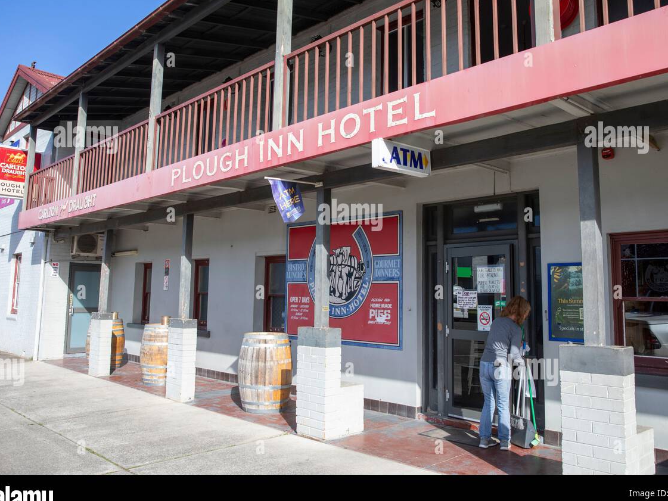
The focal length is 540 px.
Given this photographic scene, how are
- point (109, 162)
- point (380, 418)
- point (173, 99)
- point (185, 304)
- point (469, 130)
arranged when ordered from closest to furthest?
point (469, 130)
point (380, 418)
point (185, 304)
point (109, 162)
point (173, 99)

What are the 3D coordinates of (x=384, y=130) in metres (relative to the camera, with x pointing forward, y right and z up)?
(4.91, 0.46, 1.10)

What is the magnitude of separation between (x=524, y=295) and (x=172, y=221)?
20.1 ft

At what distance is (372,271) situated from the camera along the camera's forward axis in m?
7.88

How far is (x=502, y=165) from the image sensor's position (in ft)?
20.7

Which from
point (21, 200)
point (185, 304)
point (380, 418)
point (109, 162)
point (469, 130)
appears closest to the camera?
point (469, 130)

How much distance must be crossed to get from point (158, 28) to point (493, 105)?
6554 mm

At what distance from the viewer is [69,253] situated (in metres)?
14.0

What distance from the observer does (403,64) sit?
8.12 meters

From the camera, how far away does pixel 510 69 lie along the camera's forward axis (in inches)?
158

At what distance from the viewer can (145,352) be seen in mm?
9631

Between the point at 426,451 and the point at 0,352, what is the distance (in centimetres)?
1383

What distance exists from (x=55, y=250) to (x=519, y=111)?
12720 millimetres

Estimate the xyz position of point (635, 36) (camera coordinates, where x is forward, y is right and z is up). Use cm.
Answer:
(337, 192, 136)

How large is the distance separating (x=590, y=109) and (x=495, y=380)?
2.97m

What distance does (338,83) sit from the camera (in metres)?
5.35

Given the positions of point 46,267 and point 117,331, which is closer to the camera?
point 117,331

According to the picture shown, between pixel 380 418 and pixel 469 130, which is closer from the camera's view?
pixel 469 130

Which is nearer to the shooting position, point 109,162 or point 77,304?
point 109,162

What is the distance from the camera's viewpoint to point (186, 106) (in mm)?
7939

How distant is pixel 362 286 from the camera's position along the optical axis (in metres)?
8.01

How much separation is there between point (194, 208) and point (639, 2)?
261 inches

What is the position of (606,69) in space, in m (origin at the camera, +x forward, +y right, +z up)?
(3.49, 1.79, 1.19)
